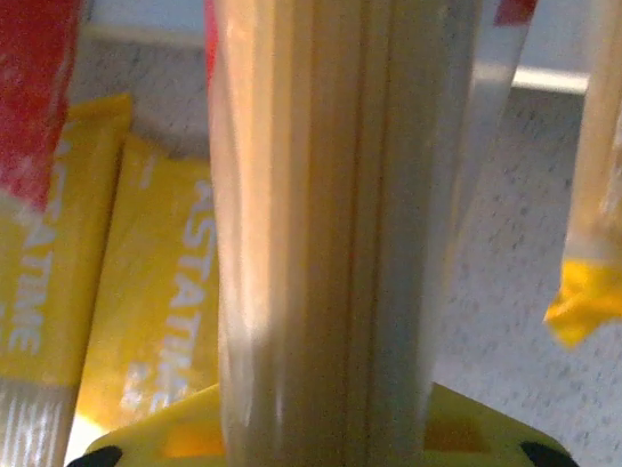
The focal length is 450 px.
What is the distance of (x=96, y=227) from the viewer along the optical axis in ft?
0.76

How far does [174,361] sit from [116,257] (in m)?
0.06

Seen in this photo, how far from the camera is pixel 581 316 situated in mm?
126

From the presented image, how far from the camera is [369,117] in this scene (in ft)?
0.16

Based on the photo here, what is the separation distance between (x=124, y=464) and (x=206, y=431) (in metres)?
0.01

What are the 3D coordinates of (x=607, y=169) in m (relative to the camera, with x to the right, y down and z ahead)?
(0.084, -0.018, 0.125)

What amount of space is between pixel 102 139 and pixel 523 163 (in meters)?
0.21

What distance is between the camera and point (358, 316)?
52 millimetres

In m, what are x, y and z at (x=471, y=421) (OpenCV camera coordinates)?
(0.025, 0.029, 0.068)

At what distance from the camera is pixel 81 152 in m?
0.23

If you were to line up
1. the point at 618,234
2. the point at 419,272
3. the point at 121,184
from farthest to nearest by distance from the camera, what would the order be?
the point at 121,184 > the point at 618,234 > the point at 419,272

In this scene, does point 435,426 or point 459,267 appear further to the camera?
point 459,267

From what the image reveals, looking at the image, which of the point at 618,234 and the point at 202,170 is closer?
the point at 618,234

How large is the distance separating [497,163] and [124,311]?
19.4 cm

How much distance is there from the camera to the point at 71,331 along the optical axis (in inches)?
9.14

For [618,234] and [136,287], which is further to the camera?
[136,287]

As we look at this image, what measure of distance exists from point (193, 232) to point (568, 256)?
0.15 m

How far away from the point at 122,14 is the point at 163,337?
5.58 inches

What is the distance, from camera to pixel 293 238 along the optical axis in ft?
0.17

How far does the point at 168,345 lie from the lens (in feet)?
0.70

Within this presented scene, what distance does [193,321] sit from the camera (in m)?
0.21

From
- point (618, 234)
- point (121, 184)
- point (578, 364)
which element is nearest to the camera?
point (618, 234)

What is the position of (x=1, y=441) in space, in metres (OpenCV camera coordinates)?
(-0.162, 0.109, 0.233)
